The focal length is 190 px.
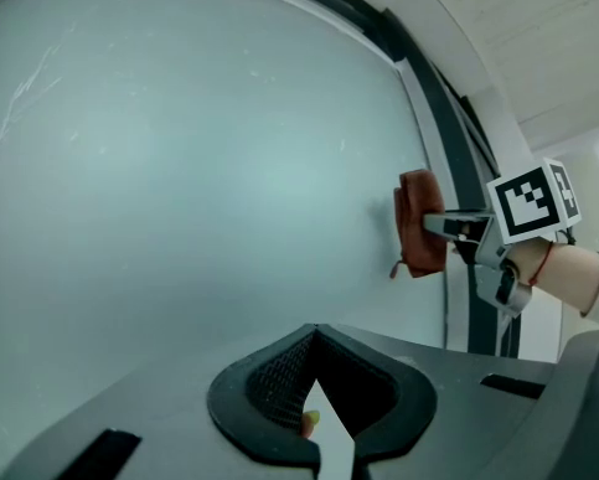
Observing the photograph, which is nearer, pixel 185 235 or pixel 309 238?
pixel 185 235

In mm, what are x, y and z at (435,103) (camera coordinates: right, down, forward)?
(399, -403, 395)

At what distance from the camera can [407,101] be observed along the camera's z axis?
458mm

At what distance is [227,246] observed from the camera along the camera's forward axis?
0.579 ft

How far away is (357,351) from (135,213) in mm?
202

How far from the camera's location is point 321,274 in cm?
21.9

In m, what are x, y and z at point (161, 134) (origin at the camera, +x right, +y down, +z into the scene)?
(-0.147, -0.110, 0.157)

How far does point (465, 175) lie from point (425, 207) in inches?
9.84

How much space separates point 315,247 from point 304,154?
0.124 metres

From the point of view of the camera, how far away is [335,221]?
24.0 cm

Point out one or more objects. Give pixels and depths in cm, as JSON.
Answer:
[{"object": "cloth", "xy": [417, 225], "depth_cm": 25.6}]

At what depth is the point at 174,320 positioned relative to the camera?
0.144 metres

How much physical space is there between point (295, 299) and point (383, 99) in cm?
50.3

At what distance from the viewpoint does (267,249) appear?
194 millimetres

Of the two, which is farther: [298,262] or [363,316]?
[363,316]

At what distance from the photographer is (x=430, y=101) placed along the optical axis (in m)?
0.408

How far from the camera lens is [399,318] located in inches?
10.74

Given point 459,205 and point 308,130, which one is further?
point 459,205
